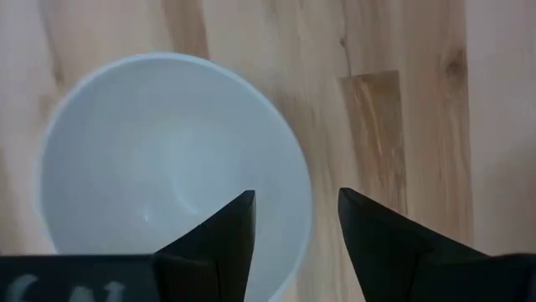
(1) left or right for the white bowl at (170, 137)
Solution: Left.
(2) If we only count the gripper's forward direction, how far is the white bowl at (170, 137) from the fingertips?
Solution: 9.2 centimeters.
